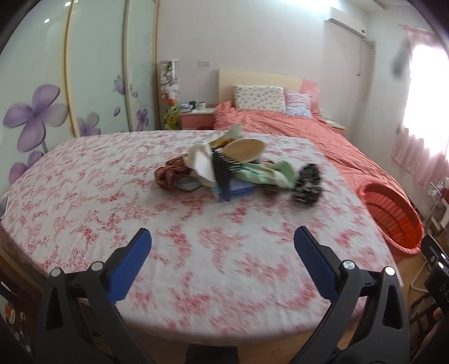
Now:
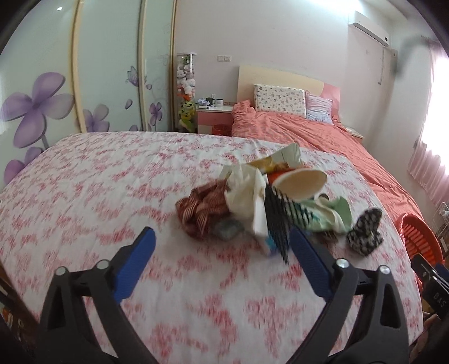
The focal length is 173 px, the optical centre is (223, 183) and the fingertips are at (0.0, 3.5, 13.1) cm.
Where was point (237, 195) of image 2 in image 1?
[190, 157]
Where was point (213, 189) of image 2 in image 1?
[178, 158]
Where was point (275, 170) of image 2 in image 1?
[224, 143]
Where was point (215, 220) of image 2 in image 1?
[180, 177]
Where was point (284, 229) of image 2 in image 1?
[228, 181]
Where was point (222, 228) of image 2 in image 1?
[184, 183]
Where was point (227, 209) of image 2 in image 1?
[184, 166]
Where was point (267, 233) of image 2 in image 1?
[215, 182]
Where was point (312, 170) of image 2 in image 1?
[251, 139]
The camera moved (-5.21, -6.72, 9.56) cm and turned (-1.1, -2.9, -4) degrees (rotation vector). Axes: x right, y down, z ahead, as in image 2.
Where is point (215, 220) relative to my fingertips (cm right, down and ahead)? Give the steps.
Same point in image 1: (180, 177)
Lens distortion: small
With the camera's turn undone = (180, 177) rotated by (1.1, 2.9, 4) degrees = (190, 171)
Disparity in y = 171 - 220 = -49 px
Pixels from centre = 171 - 183 = -12 px
Depth = (focal length · move down - pixels from centre · move ahead) / disparity = (173 · (-6.72) - (-12) · 9.56) / (-49) = (-1162.56 - (-114.72)) / (-49) = -1047.84 / (-49) = 21.4 cm
Right of the camera = (x - centre x) · depth / focal length = (215 - 223) · 21.4 / 173 = -1.0 cm
Down from the camera = (y - centre y) · depth / focal length = (220 - 183) · 21.4 / 173 = 4.6 cm
Offset = (right, down, depth) - fingertips = (-1.0, 4.6, 21.4) - (0.0, 3.5, 13.1) = (-1.0, 1.1, 8.3) cm
Would the fingertips close on that exact spot? no
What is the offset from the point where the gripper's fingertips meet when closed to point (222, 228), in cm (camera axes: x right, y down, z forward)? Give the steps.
Same point in image 1: (184, 183)
Lens distortion: small
With the camera's turn undone = (184, 183) rotated by (1.1, 2.9, 4) degrees = (193, 177)
Disparity in y = 177 - 228 = -51 px
Pixels from centre = 177 - 183 = -6 px
Depth = (focal length · move down - pixels from centre · move ahead) / disparity = (173 · (-6.72) - (-6) · 9.56) / (-51) = (-1162.56 - (-57.36)) / (-51) = -1105.2 / (-51) = 21.7 cm
Right of the camera ≈ -0.2 cm
Down from the camera ≈ 5.9 cm
Offset = (right, down, depth) - fingertips = (-0.2, 5.9, 21.7) - (0.0, 3.5, 13.1) = (-0.2, 2.4, 8.6) cm
Would the fingertips close on that exact spot? no
